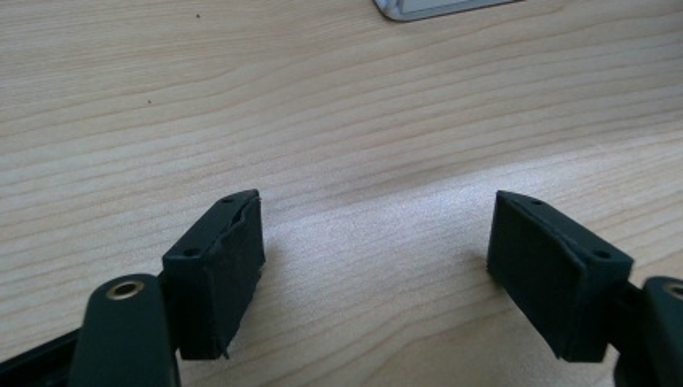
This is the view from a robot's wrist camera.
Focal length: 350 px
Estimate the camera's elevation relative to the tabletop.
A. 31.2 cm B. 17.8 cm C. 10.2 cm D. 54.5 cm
C.
